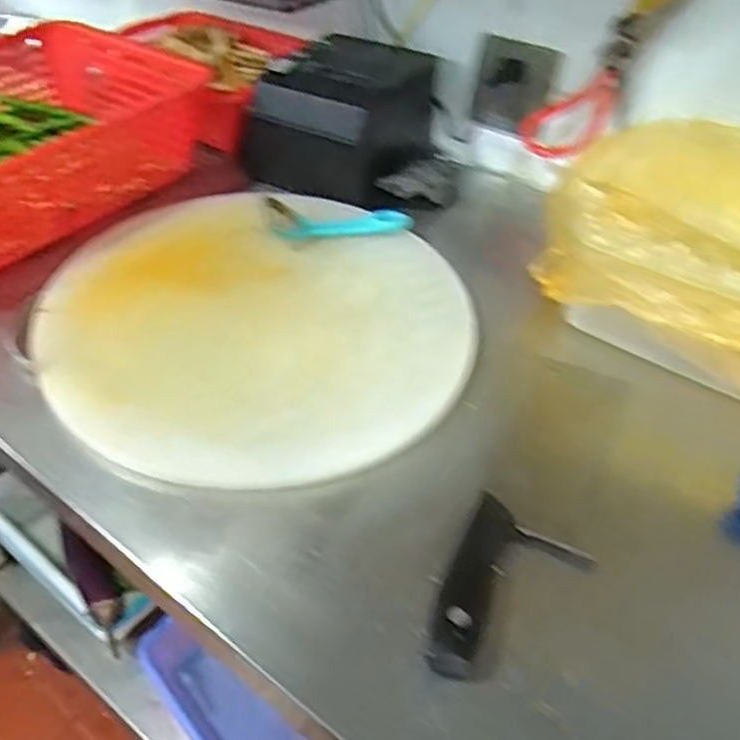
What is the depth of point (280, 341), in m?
0.599
